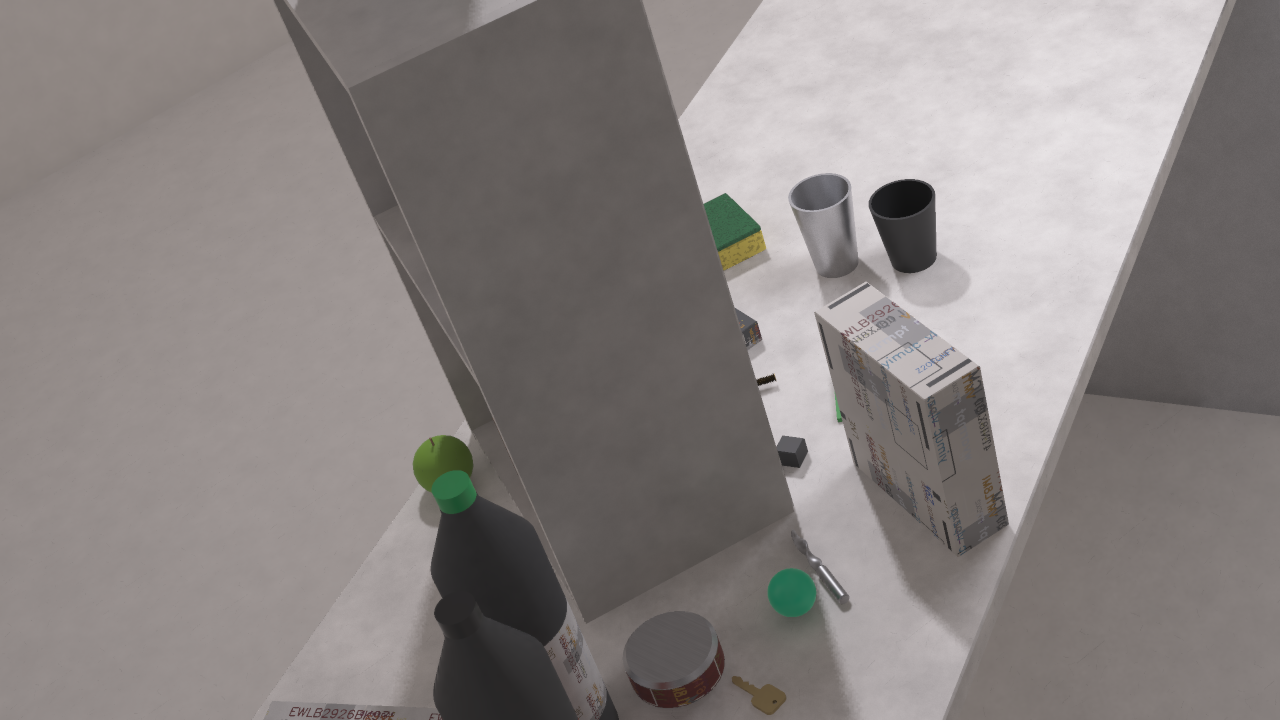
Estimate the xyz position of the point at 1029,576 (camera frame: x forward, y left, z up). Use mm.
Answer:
(2642, -620, -345)

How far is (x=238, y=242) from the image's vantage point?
4065 mm

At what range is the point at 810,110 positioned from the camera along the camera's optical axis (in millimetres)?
2069

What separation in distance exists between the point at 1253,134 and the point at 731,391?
51.43 inches

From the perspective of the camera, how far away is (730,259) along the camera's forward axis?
1862mm

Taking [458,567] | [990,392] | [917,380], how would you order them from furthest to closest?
1. [990,392]
2. [917,380]
3. [458,567]

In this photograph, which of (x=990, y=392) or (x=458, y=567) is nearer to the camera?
(x=458, y=567)

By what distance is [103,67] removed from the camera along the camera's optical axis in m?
4.564

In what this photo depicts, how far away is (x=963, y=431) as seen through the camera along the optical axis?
1387 mm

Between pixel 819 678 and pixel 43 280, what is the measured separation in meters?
3.263

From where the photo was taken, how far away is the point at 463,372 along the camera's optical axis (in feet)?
5.619

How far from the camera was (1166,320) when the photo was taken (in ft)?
8.920

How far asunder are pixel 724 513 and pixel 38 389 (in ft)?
8.908

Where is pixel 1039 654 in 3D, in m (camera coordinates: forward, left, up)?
(2.525, -0.608, -0.448)

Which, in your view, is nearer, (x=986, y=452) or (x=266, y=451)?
(x=986, y=452)

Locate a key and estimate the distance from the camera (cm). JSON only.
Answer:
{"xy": [762, 695], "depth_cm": 140.5}

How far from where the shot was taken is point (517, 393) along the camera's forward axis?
1356mm

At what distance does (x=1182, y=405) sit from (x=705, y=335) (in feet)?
5.481

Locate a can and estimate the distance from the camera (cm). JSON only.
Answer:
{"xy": [674, 659], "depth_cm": 141.9}
